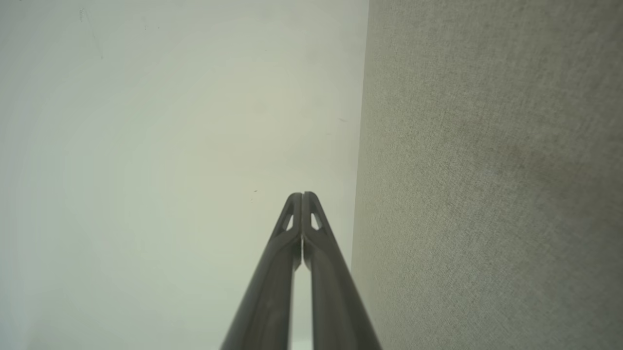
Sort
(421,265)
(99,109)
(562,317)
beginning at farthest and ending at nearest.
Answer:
1. (99,109)
2. (421,265)
3. (562,317)

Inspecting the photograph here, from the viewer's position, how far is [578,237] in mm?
103

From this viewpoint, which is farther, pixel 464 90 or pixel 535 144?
pixel 464 90

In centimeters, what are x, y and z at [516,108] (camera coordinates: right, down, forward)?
(11.2, -4.7, 12.8)

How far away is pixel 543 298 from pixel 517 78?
0.390 ft

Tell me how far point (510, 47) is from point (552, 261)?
11.7 cm

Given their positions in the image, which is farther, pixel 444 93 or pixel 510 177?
pixel 444 93

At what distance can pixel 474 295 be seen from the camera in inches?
6.60

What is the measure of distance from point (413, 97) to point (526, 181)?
0.14 m

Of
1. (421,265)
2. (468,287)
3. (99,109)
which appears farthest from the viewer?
(99,109)

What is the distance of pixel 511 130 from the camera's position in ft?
0.43

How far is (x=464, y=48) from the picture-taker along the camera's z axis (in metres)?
0.16

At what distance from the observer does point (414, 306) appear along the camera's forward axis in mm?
251

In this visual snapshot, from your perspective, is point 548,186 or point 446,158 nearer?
point 548,186

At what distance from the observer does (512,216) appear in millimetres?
136

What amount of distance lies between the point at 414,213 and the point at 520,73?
0.478 ft

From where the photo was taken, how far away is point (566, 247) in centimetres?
10.9

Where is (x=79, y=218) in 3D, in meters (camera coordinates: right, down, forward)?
(-0.490, 0.055, 0.485)

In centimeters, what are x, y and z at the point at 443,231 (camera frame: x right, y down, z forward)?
(10.9, 3.2, 19.8)

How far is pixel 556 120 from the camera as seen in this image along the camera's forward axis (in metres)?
0.11

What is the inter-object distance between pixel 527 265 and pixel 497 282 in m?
0.03

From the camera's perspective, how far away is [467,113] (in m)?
0.16

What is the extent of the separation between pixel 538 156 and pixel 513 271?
68 millimetres
